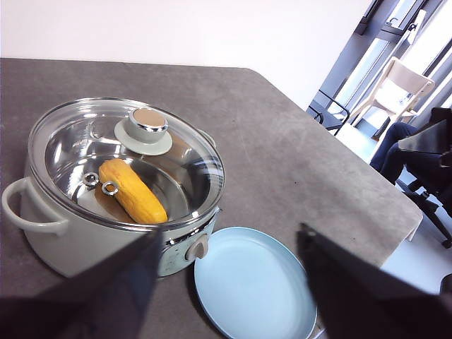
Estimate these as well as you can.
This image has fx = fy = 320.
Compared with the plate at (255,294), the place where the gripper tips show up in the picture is higher.
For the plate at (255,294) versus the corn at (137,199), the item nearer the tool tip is the corn.
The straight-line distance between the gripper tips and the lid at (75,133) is 38 centimetres.
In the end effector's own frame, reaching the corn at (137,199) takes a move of 12 centimetres left, 11 centimetres down and 27 centimetres forward.
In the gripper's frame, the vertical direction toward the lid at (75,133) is down.
